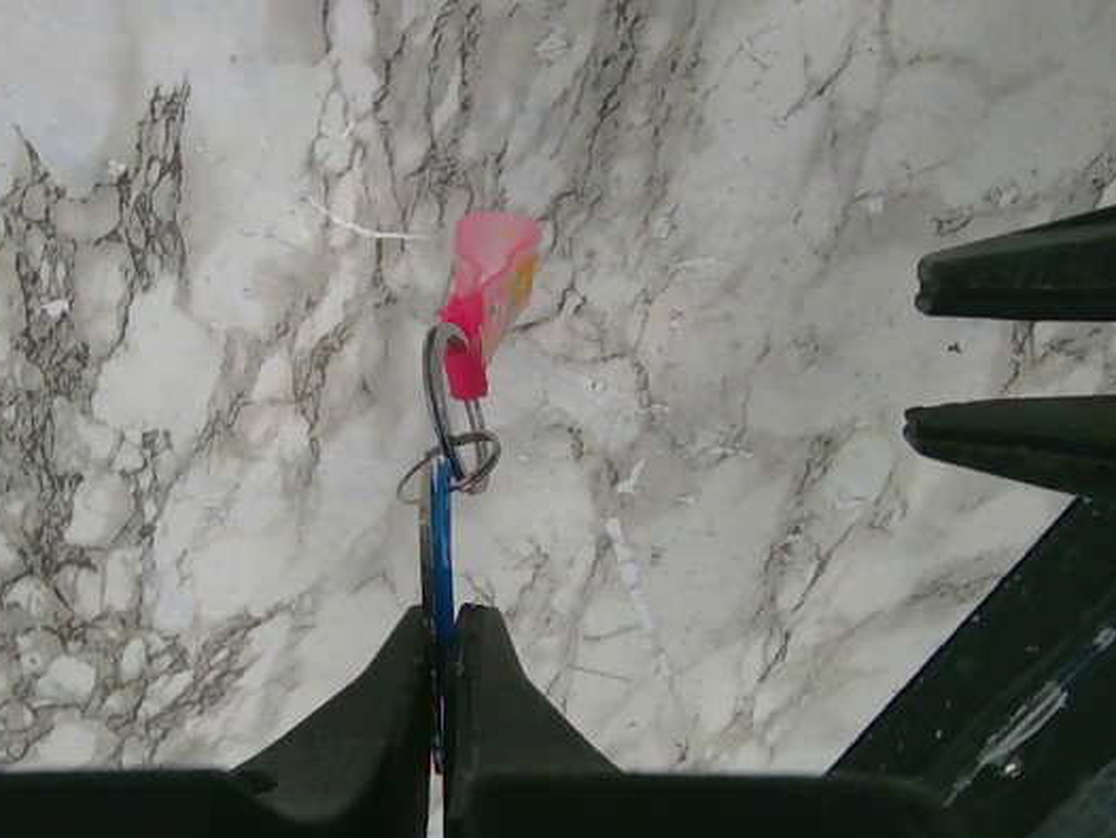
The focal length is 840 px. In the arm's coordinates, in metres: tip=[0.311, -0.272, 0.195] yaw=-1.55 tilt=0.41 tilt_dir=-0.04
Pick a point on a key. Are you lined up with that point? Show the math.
Key: pixel (442, 542)
Where the gripper would land: (453, 354)
Gap right in the picture: about -0.001 m
Gap up in the picture: about 0.021 m (measured in the arm's xy plane; from this camera angle, the point appears below the landing spot)
Picture right, in the arm's axes = (cos(yaw), sin(yaw)) = (cos(-1.55), sin(-1.55)) = (0.021, -1.000)
Picture up, in the arm's axes = (-sin(yaw), cos(yaw)) = (1.000, 0.021)
Move = gap right * picture right + gap up * picture up = -0.001 * (0.021, -1.000) + 0.021 * (1.000, 0.021) = (0.021, 0.001) m
Target = tip + move = (0.311, -0.272) + (0.021, 0.001) = (0.332, -0.271) m
Length of the move = sqrt(0.021^2 + 0.001^2) = 0.021 m
Lined up (within 0.02 m)? 0.021 >= 0.02, so no
